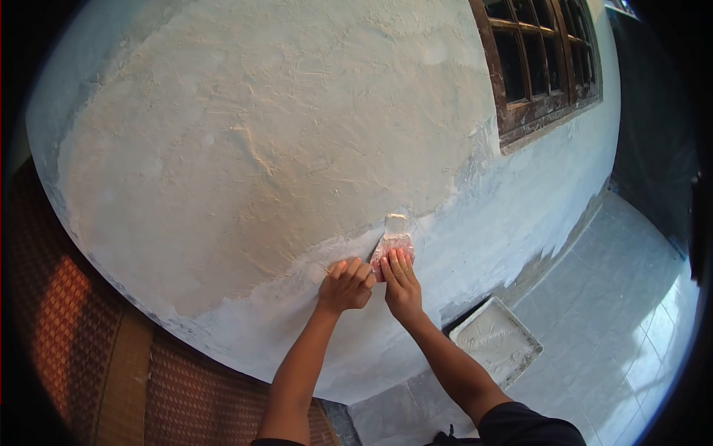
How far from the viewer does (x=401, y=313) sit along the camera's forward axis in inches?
16.52

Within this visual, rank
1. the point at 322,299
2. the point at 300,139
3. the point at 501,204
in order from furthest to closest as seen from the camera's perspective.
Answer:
the point at 501,204, the point at 322,299, the point at 300,139

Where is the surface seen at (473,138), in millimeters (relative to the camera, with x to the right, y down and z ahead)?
(228, -175, 379)

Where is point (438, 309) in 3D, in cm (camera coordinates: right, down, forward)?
(28.1, 27.8, 71.2)

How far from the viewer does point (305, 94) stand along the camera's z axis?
0.258 m

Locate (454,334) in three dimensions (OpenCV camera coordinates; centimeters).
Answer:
(41.7, 44.7, 82.4)

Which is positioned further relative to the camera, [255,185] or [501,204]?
[501,204]

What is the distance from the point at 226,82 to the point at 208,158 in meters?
0.106

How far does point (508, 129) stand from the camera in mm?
434

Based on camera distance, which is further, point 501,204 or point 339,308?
point 501,204

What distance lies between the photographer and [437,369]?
1.165ft

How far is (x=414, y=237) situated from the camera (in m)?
0.468

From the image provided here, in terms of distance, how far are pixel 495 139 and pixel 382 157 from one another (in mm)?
273

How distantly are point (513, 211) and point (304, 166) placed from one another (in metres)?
0.610

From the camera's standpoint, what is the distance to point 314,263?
422 mm

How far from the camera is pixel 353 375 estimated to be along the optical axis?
33.41 inches

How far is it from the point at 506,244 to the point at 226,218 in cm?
80.2

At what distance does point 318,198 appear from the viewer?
0.351 meters

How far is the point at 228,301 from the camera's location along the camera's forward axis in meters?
0.402

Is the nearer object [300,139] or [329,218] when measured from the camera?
[300,139]

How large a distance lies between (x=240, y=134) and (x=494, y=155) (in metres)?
0.485

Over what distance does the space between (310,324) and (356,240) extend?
0.599 feet

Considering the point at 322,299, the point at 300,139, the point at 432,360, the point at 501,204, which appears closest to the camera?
the point at 300,139
